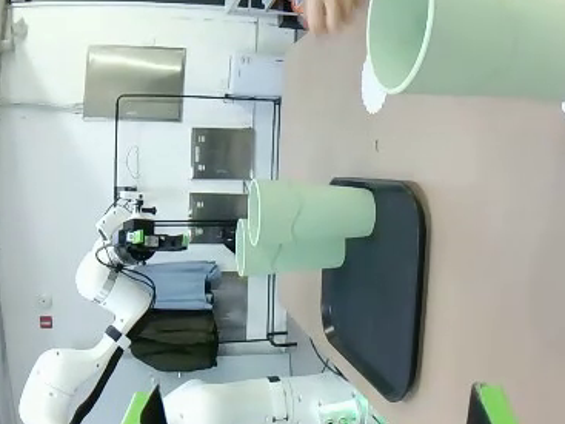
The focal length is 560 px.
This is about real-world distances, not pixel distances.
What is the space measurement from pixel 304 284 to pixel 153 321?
3.347m

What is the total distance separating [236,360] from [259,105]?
2.095 m

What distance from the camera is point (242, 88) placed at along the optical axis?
171.16 inches

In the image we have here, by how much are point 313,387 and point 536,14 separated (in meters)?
0.992

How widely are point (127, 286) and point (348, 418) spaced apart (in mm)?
568

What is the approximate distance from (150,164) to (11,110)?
1221mm

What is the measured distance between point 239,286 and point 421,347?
4.017 meters

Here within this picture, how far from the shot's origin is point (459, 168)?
526mm

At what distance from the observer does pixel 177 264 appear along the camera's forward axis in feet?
14.311

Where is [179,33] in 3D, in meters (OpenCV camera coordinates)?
(-0.837, -1.450, 4.331)

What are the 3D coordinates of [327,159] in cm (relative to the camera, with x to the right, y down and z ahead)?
(7.5, -8.9, 94.6)

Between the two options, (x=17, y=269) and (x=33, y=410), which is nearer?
(x=33, y=410)

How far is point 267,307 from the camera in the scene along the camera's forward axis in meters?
4.614

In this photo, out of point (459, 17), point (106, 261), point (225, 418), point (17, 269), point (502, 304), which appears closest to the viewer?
point (459, 17)

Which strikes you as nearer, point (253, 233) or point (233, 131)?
point (253, 233)

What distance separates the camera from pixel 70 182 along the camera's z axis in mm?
4187

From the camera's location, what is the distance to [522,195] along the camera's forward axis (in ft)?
1.404

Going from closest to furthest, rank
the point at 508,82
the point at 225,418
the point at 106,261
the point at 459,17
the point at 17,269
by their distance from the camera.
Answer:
the point at 459,17 → the point at 508,82 → the point at 225,418 → the point at 106,261 → the point at 17,269

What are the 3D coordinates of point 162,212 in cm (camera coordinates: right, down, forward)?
(-95.3, -0.6, 437.3)

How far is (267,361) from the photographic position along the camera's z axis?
456.4cm

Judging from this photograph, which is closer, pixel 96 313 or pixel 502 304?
pixel 502 304

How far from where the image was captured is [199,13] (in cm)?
436.1

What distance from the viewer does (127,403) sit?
425.8 centimetres
